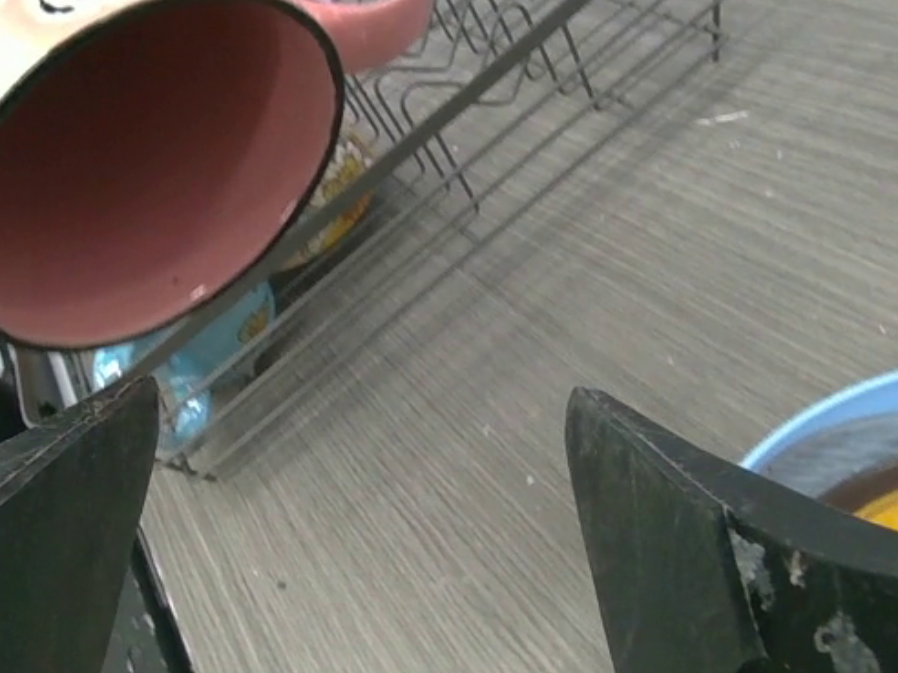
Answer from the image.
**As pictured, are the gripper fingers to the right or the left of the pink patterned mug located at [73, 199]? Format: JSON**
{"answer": "right"}

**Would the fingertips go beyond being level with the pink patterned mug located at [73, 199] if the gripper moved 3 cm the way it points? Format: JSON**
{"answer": false}

